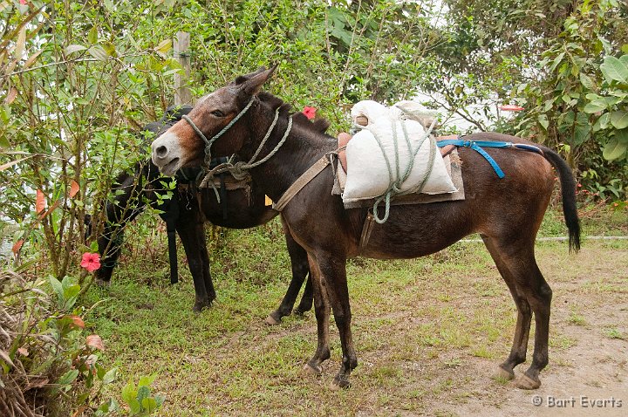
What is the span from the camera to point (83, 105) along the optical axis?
4523 mm

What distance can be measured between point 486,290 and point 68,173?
4.32 meters

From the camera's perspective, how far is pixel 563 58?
8930mm

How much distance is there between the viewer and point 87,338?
230 cm

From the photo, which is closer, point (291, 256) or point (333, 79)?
point (291, 256)

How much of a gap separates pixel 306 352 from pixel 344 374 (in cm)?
66

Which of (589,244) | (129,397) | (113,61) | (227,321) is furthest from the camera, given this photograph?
(589,244)

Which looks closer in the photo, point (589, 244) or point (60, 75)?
point (60, 75)

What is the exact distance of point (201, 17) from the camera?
5.81 m

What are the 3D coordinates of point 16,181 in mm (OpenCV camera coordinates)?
(-2214, -198, 4324)

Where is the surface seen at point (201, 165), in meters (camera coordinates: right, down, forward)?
(-0.85, -0.33, 4.40)

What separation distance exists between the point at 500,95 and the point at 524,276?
8.52m

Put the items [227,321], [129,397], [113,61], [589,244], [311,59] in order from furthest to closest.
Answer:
1. [589,244]
2. [311,59]
3. [227,321]
4. [113,61]
5. [129,397]

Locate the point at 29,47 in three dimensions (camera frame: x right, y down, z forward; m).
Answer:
(-1.98, -1.12, 4.04)

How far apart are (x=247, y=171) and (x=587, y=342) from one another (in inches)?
125

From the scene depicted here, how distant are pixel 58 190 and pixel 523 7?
9.96 meters

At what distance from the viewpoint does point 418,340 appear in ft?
16.3

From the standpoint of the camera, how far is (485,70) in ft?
43.3

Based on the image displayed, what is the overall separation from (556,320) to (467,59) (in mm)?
9504

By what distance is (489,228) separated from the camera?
3.94 meters

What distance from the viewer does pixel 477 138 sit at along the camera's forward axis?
4.14 meters

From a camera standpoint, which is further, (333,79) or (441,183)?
(333,79)

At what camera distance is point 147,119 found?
606 centimetres
